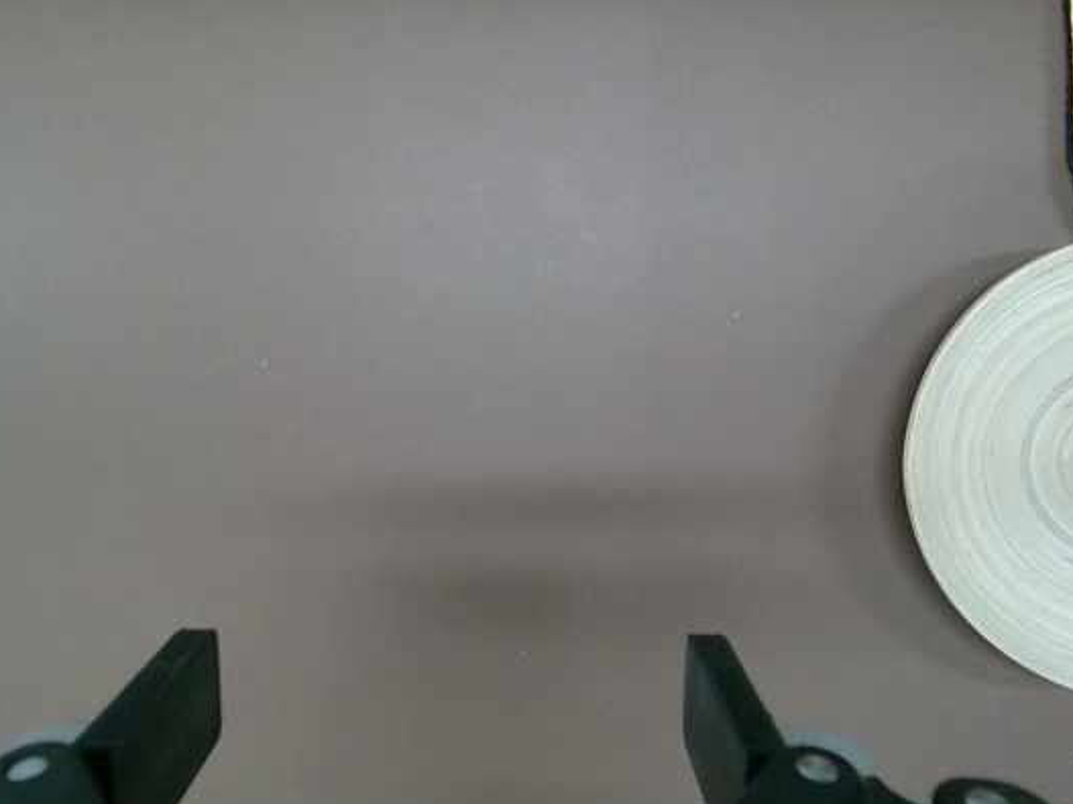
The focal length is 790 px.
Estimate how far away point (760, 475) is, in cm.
54.5
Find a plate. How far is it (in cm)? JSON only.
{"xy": [1025, 465], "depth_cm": 51.7}
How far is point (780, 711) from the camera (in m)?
0.549
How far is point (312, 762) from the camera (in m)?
0.577
